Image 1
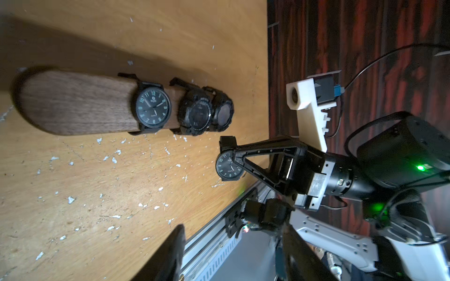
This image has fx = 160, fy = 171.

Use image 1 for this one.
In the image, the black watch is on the left.
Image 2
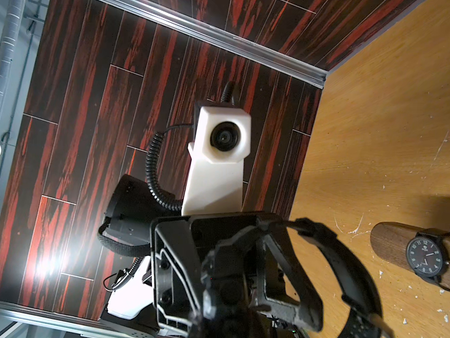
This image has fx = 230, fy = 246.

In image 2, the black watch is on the right.
